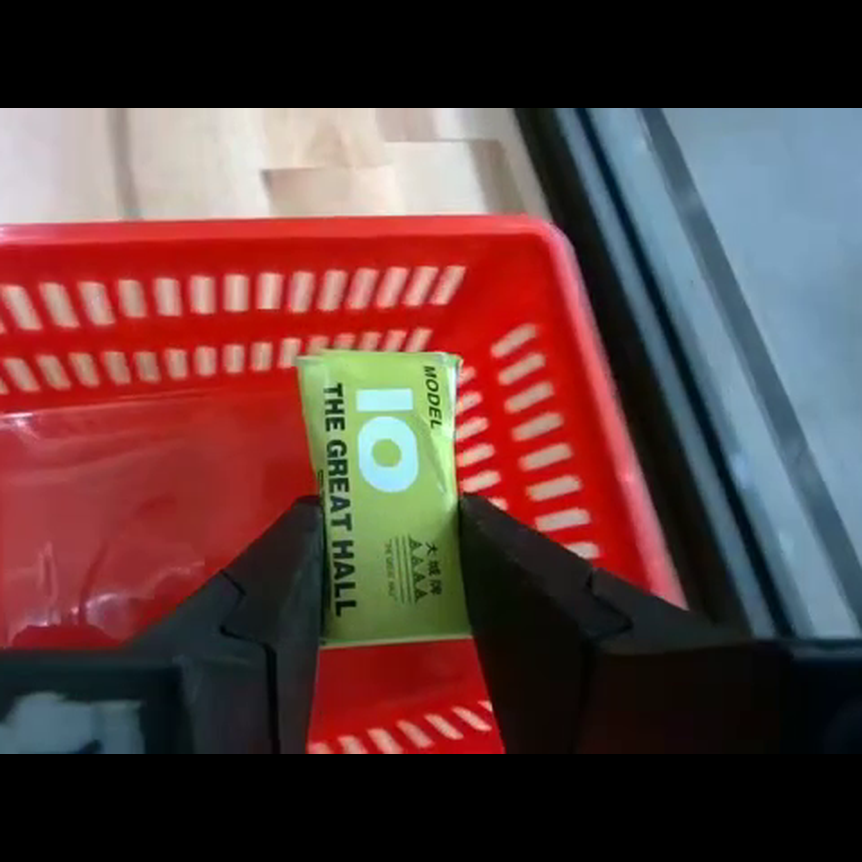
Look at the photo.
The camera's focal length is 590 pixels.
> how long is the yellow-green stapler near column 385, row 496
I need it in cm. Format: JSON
{"estimate_cm": 5.3}
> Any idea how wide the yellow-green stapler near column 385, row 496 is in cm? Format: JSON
{"estimate_cm": 2.4}
